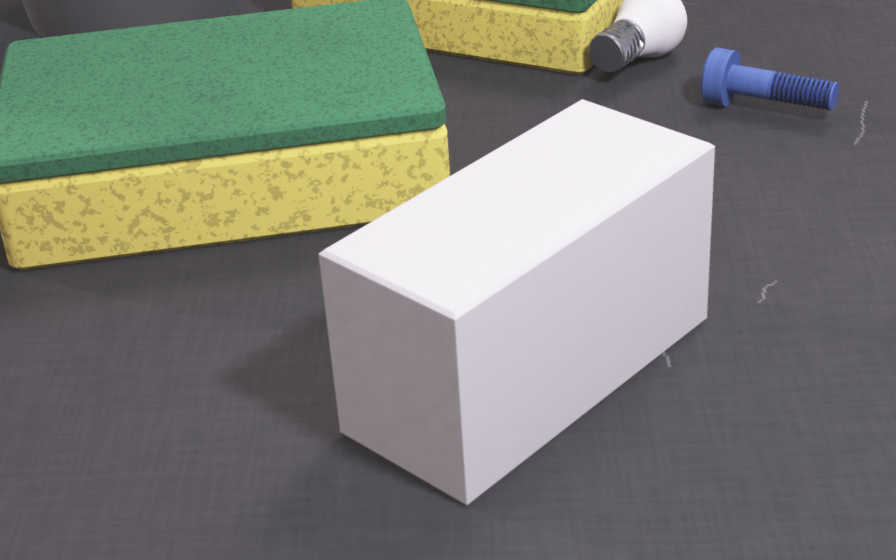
> Could you estimate how far the bolt seen at (761, 83) is from the camera?
0.400 m
> Say the depth of the sponge seen at (215, 131).
0.349 m
> Looking at this photo, what's the depth of the spot at pixel (0, 53)?
0.468 m
> How far into the scene is the bulb seen at (639, 33), counting from the camera?
0.422 m
> Find the distance between the block seen at (518, 293) and the camera.
0.270 m
